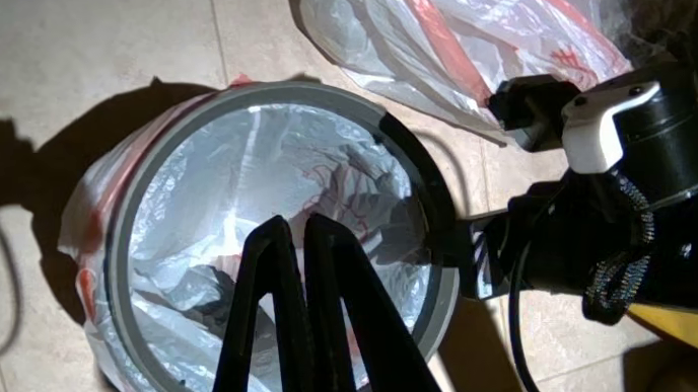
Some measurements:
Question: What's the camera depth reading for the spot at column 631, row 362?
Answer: around 967 millimetres

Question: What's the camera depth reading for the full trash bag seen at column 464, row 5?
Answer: around 673 millimetres

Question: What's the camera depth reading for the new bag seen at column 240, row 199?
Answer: around 533 millimetres

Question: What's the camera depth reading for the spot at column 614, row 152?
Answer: around 305 millimetres

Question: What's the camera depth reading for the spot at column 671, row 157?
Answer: around 306 millimetres

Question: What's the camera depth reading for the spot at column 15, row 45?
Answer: around 636 millimetres

